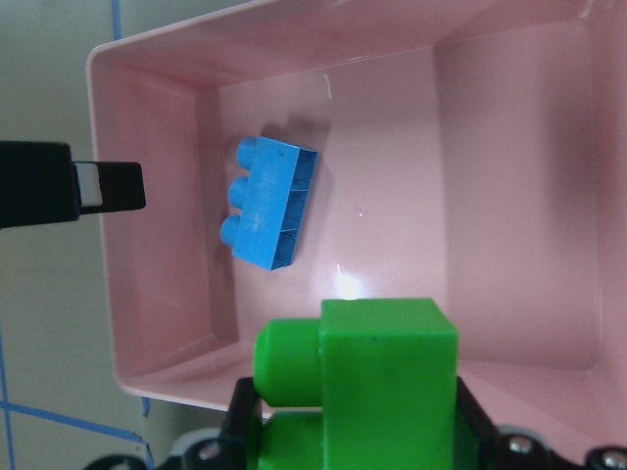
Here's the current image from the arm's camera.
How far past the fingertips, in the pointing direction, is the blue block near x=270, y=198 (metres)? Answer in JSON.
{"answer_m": 0.18}
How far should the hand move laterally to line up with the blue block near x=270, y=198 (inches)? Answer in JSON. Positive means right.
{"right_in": -2}
